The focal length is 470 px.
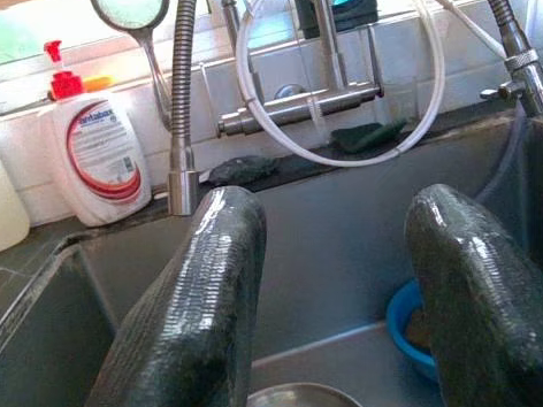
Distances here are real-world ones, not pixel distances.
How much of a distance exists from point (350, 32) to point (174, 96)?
0.256 metres

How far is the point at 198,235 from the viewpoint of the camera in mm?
76

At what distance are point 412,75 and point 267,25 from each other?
0.178 m

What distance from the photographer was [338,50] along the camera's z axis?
0.480 m

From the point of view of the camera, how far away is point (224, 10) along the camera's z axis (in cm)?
45.7

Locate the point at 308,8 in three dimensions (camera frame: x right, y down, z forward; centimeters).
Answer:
(4.1, -21.4, 49.0)

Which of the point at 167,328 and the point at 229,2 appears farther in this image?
the point at 229,2

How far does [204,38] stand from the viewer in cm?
52.4

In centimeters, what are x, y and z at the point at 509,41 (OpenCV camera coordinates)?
(18.3, -12.4, 33.3)

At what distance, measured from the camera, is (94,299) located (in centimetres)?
49.2

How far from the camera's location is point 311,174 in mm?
490

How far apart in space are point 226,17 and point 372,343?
0.396 m

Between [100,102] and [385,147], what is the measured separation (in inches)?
11.94

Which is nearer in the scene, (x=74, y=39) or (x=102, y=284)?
(x=102, y=284)

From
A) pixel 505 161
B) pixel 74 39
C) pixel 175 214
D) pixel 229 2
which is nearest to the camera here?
pixel 175 214

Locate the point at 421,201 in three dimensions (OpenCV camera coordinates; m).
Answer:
(0.030, 0.000, 0.091)

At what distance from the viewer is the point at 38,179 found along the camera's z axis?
0.528m

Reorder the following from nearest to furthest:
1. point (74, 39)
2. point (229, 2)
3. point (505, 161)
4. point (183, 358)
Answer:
point (183, 358) → point (229, 2) → point (505, 161) → point (74, 39)

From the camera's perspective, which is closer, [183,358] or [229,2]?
[183,358]

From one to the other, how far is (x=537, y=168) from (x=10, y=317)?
52.5cm

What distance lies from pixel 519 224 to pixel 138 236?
0.442 meters

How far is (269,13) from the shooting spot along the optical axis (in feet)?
1.660

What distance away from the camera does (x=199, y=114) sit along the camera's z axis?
20.04 inches
